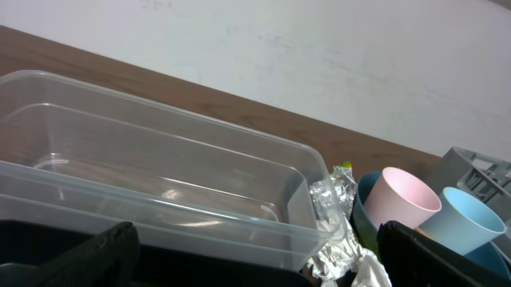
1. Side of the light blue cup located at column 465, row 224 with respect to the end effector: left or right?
right
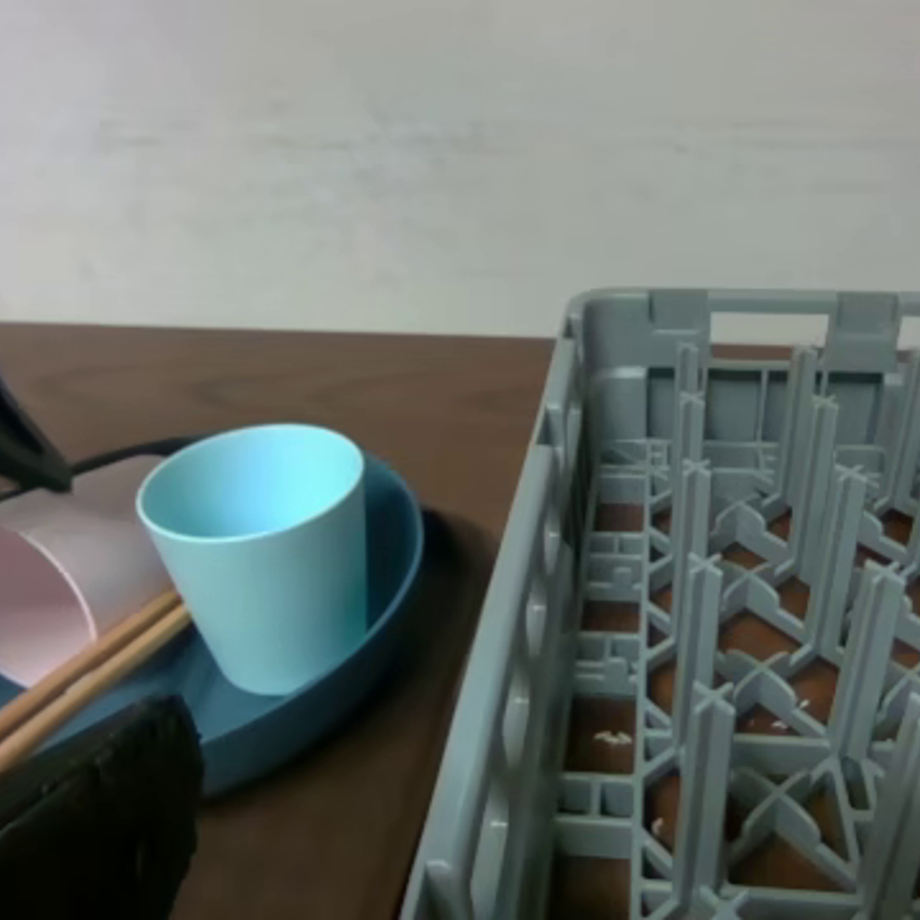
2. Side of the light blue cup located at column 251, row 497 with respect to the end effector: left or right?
left
